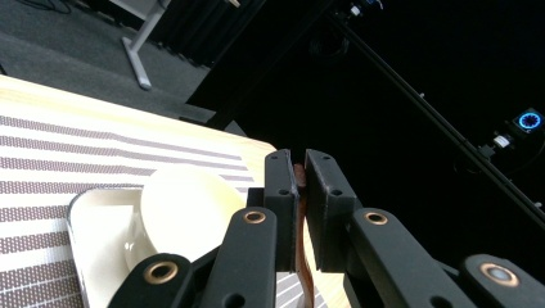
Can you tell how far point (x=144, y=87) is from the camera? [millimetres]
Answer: Approximately 1722 millimetres.
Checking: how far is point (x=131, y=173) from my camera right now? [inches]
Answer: I'd estimate 11.4 inches.
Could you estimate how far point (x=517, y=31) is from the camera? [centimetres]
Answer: It's about 104.8 centimetres away.
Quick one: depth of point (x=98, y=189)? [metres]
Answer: 0.228 metres, roughly.
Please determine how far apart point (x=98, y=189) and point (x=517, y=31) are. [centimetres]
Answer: About 143.4 centimetres apart.
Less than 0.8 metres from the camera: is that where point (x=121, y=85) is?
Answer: No
